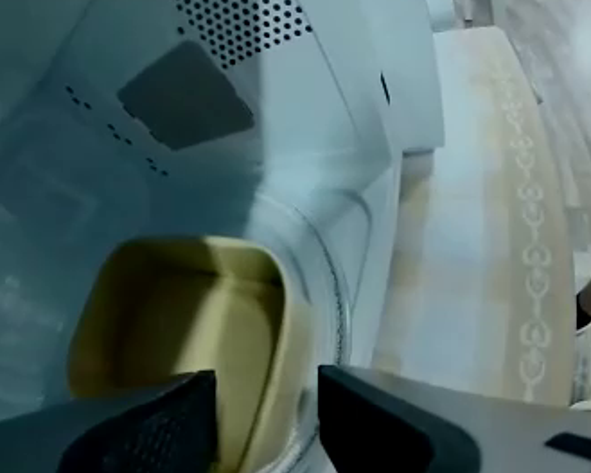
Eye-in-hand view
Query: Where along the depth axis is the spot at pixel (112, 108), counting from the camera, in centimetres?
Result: It's roughly 18.2 centimetres from the lens.
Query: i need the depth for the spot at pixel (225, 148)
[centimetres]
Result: That's 20.2 centimetres.
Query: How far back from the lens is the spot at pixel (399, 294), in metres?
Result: Looks like 0.182 metres.
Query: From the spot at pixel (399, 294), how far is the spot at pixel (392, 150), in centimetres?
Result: Estimated: 9.7 centimetres.
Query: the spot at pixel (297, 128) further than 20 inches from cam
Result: no
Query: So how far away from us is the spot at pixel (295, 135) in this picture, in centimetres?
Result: Approximately 17.6 centimetres.
